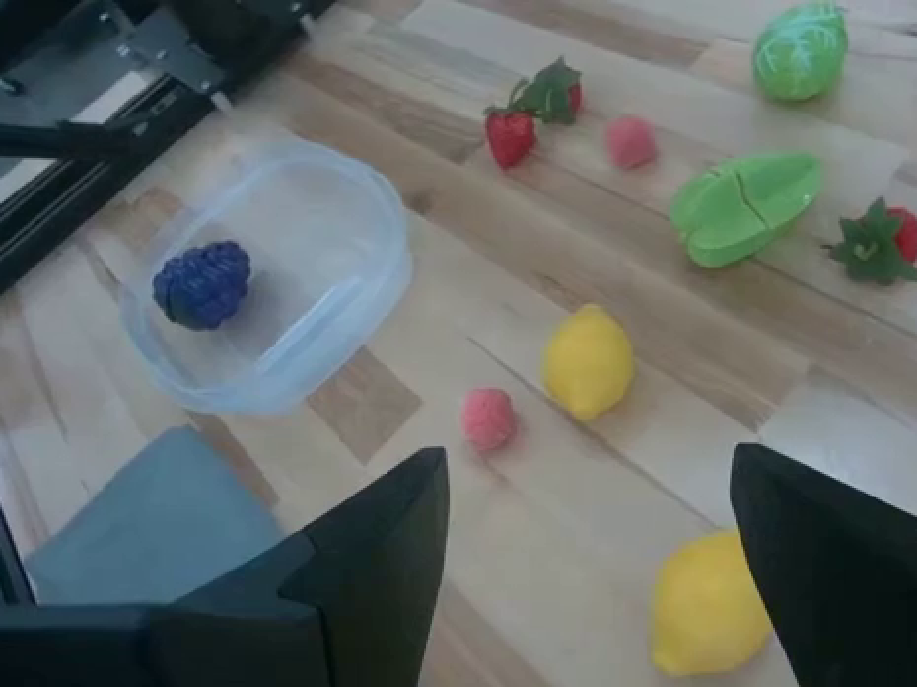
Question: Of left or right, which half of the picture contains the strawberry near [880, 247]?
Answer: right

Question: If the strawberry near [880, 247] tows the yellow lemon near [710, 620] behind it, which way is the pair heading in the image, left or right?
Answer: right

Question: With +z pointing forward from the camera, does the yellow lemon have the greater z coordinate compared with the green cabbage-like ball?
Answer: no

Question: Quick one, camera's view: which side of the green pod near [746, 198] is closer to the gripper, right or left?
Answer: left

Question: Which of right or left would make the claim 'the green cabbage-like ball isn't on the gripper's ___' the truth, judging by the camera view?
Answer: left

Question: Suppose a fan blew on the green cabbage-like ball from the side that faces the centre of the picture. Which way would it get pushed, left or right?
Answer: right

